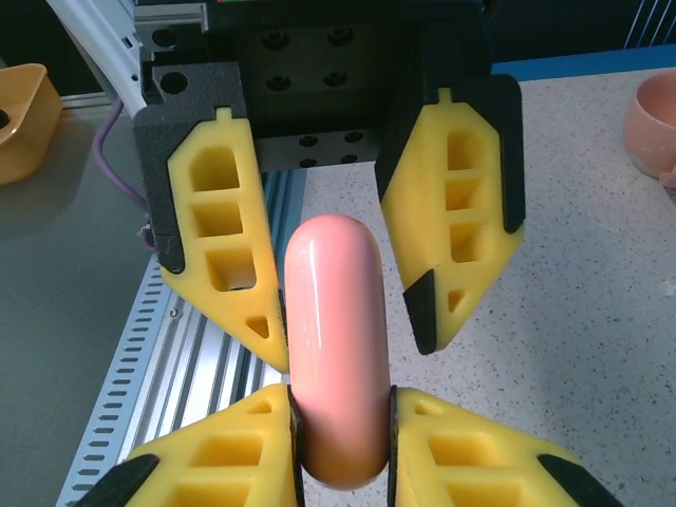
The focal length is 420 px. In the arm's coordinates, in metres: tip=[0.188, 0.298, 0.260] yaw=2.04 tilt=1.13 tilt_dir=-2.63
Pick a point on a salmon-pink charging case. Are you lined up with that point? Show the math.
Salmon-pink charging case: at (336, 338)
Spot straight below the gripper: (345, 411)
Gap right in the image ≈ 0.000 m
Gap up in the image ≈ 0.007 m
Image right, in the arm's axes = (cos(yaw), sin(yaw)) = (cos(2.04), sin(2.04)) = (-0.452, 0.892)
Image up, in the arm's axes = (-sin(yaw), cos(yaw)) = (-0.892, -0.452)
Move = gap right * image right + gap up * image up = 0.000 * (-0.452, 0.892) + 0.007 * (-0.892, -0.452) = (-0.006, -0.003) m
New position = tip + move = (0.188, 0.298) + (-0.006, -0.003) = (0.182, 0.295) m
Length of the move = sqrt((-0.006)^2 + (-0.003)^2) = 0.007 m
Lined up (within 0.02 m)? 0.007 < 0.02, so yes
